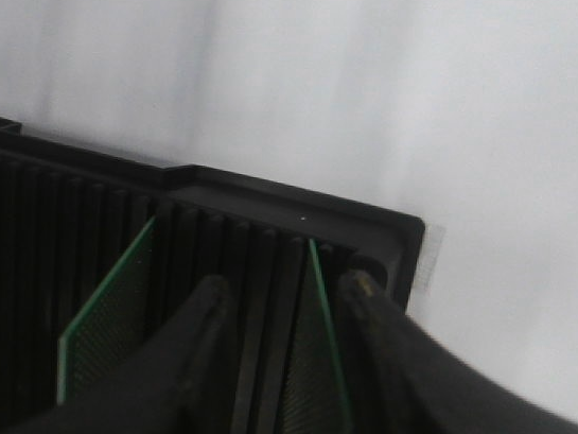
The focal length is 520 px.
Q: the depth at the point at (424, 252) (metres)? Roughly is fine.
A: Close to 0.19 m.
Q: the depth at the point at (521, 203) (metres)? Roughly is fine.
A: Close to 0.18 m.
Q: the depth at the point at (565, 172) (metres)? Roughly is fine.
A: Close to 0.17 m.
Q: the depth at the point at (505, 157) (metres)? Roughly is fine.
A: Close to 0.18 m.
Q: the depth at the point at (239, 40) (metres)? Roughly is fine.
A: Close to 0.20 m.
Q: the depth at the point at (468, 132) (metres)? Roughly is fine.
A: Close to 0.18 m.
